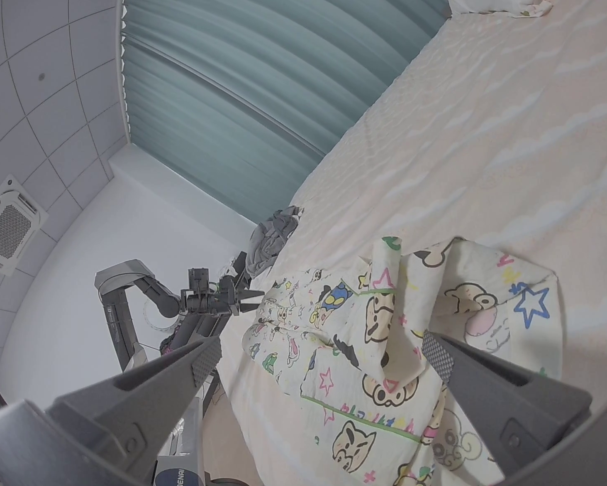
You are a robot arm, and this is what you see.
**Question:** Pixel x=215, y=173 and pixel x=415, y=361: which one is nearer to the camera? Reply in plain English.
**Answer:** That would be pixel x=415, y=361.

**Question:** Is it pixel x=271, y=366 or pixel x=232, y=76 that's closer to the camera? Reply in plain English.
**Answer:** Pixel x=271, y=366 sits closer.

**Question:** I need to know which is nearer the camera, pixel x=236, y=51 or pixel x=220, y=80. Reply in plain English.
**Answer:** Pixel x=236, y=51 is closer to the camera.

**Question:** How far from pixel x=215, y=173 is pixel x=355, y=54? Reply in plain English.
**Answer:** My estimate is 1.99 meters.

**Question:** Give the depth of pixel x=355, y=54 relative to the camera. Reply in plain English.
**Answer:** I'd say 1.02 meters.

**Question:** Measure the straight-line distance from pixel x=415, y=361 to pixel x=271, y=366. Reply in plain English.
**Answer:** About 0.30 meters.

